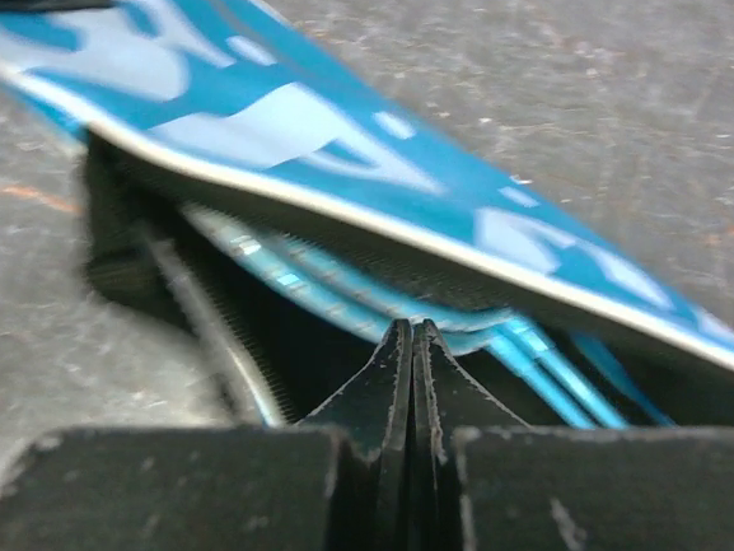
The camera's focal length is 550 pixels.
Prompt: Depth of the point at column 20, row 321 from the viewer?
Options: 243 mm | 349 mm | 169 mm | 118 mm
Response: 349 mm

Prompt: Let me know the depth of the point at column 662, row 135.
Options: 596 mm | 329 mm
Response: 329 mm

Prompt: how far away is the point at column 89, row 411 from the camera in this shot
Options: 554 mm | 333 mm
Response: 333 mm

Prompt: camera to the point at column 92, row 339 distance pls
Options: 342 mm | 578 mm
Response: 342 mm

